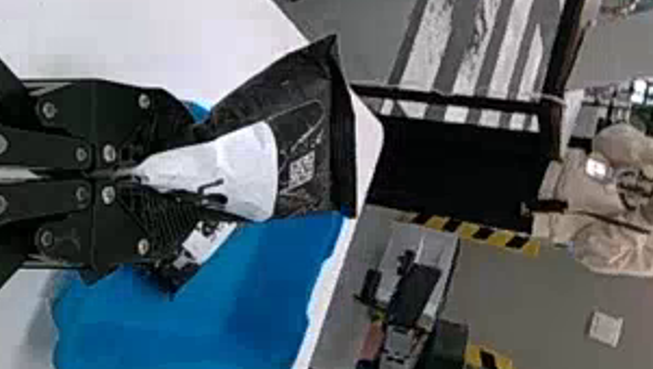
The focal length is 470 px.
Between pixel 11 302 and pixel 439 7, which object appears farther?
pixel 439 7

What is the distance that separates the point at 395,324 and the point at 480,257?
2202 millimetres

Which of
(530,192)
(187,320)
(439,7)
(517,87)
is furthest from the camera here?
(517,87)

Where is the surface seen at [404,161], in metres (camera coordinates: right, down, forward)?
(0.319, -0.093, 1.895)

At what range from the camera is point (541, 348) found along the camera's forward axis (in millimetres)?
2202

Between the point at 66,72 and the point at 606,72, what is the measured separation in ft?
4.114

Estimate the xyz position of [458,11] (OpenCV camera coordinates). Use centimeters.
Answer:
(87.5, -114.1, 302.8)

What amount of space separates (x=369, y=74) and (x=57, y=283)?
197.8 centimetres

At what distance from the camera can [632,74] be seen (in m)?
1.126

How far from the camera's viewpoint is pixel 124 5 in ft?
1.367

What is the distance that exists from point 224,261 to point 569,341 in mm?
2114

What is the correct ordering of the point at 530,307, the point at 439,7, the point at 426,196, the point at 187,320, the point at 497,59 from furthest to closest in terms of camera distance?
the point at 497,59 > the point at 439,7 > the point at 530,307 > the point at 426,196 > the point at 187,320

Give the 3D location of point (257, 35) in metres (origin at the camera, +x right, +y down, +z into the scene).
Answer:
(-0.081, -0.175, 0.553)

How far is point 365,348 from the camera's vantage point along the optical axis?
2.696 meters

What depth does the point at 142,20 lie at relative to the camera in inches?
17.00

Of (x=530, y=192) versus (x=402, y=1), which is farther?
(x=402, y=1)

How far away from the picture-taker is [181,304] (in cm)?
53.6

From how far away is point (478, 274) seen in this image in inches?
97.21

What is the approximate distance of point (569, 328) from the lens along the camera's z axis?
2.167m

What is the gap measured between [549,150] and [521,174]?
205mm

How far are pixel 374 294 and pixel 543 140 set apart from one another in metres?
1.441

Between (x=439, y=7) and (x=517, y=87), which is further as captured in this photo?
(x=517, y=87)

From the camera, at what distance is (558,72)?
1260 mm
